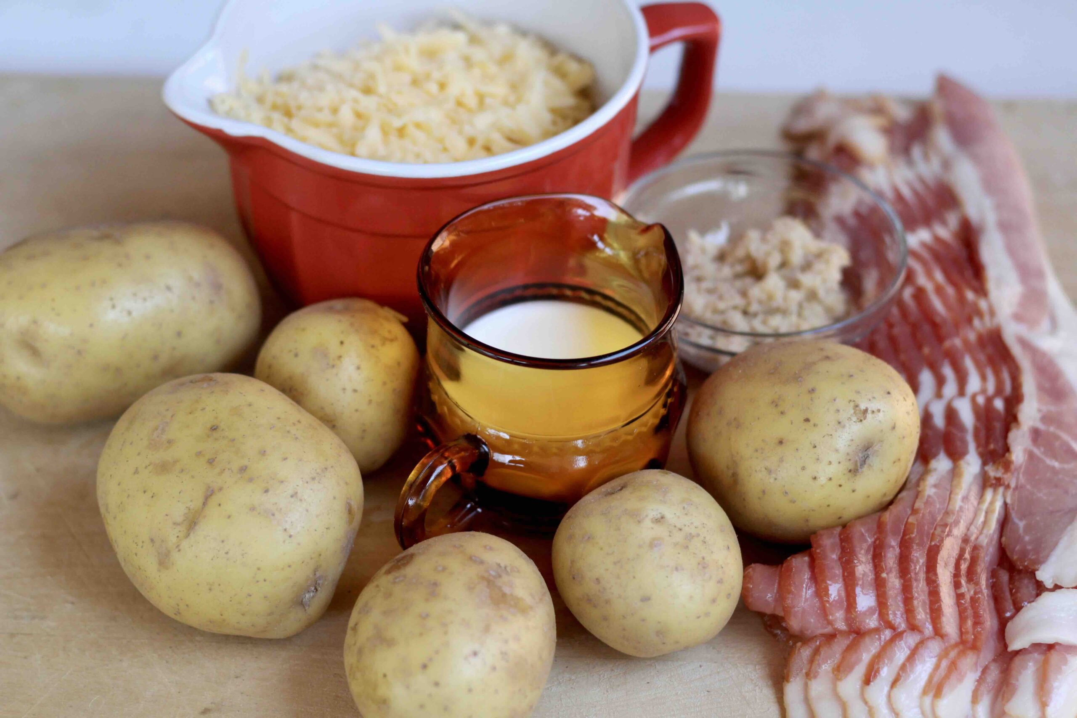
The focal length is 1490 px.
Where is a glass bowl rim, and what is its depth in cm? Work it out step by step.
Position in the image: (787, 160)
Edge pixels: (643, 176), (899, 287)
Apparent span = sqrt((899 - 643)**2 + (287 - 176)**2) = 279 px
Actual span ~ 9.3 cm
Distance from the camera = focal length * actual span / apparent span = 1490 * 9.3 / 279 = 49.7 cm
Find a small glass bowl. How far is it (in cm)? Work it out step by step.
Position in the image: (760, 203)
Edge pixels: (627, 191), (903, 270)
Apparent span = sqrt((903 - 627)**2 + (270 - 191)**2) = 287 px
Actual span ~ 10.0 cm
Distance from the camera = focal length * actual span / apparent span = 1490 * 10.0 / 287 = 51.9 cm
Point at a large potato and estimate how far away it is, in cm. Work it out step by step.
Position in the image: (229, 505)
Edge pixels: (131, 406), (327, 604)
Apparent span = sqrt((327 - 131)**2 + (604 - 406)**2) = 279 px
Actual span ~ 7.0 cm
Distance from the camera = focal length * actual span / apparent span = 1490 * 7.0 / 279 = 37.4 cm
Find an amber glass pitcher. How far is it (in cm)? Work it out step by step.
Position in the image: (531, 398)
Edge pixels: (463, 528), (602, 201)
Apparent span = sqrt((602 - 463)**2 + (528 - 201)**2) = 355 px
Actual span ~ 9.6 cm
Distance from the camera = focal length * actual span / apparent span = 1490 * 9.6 / 355 = 40.3 cm
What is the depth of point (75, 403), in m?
0.425
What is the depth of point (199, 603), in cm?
37.0
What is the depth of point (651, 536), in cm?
36.9
